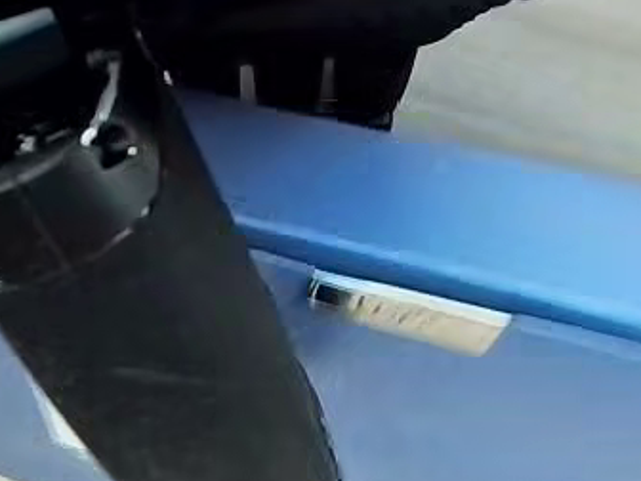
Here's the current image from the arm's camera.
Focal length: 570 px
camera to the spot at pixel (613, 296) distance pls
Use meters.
0.094

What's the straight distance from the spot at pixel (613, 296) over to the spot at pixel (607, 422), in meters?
0.027

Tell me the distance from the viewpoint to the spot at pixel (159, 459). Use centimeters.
7.1

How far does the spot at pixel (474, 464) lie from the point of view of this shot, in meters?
0.128

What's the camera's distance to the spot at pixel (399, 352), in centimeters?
10.3

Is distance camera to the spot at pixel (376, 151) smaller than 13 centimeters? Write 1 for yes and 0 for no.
1

